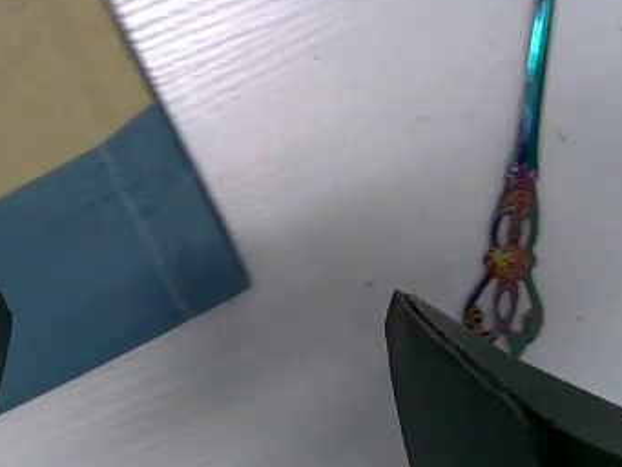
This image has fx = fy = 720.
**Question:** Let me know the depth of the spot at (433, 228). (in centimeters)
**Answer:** The camera is 23.2cm from the spot at (433, 228).

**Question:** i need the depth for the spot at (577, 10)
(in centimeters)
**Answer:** Looks like 22.5cm.

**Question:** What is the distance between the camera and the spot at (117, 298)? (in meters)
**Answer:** Maybe 0.228m.

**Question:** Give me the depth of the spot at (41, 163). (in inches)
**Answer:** It's 8.6in away.

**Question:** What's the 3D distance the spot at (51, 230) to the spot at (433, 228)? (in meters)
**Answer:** About 0.122m, straight-line.

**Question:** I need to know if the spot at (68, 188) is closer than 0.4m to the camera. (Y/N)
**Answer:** Y

